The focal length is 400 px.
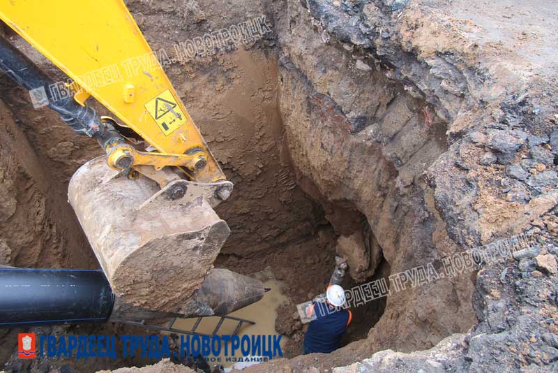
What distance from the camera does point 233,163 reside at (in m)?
5.17

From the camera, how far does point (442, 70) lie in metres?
2.85

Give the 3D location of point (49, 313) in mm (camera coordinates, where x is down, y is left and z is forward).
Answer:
(927, 1669, 2939)

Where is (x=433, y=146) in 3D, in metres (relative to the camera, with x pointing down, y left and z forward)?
(-0.32, -1.22, 3.18)

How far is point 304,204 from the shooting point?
5852mm

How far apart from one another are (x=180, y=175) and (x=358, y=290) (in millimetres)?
3057

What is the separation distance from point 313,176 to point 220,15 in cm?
206

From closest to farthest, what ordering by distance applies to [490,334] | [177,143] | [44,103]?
[490,334]
[44,103]
[177,143]

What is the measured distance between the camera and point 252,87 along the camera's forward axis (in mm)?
4762

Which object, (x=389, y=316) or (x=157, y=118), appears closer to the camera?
(x=157, y=118)

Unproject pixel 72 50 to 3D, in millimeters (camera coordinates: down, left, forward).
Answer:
(-822, 1253, 2445)

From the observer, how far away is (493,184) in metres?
2.24

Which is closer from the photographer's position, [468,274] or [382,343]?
[468,274]

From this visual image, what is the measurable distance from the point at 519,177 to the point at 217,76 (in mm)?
3394

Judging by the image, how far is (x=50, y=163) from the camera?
182 inches

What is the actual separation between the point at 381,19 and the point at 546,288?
235cm

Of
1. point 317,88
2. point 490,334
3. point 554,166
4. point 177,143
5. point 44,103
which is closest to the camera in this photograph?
point 490,334

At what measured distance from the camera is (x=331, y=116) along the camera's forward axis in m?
3.94

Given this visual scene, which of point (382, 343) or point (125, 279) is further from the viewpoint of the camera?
point (382, 343)

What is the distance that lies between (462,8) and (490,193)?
6.36ft

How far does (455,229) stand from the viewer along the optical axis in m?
2.24

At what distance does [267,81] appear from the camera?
15.7 feet

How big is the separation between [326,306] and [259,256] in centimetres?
223
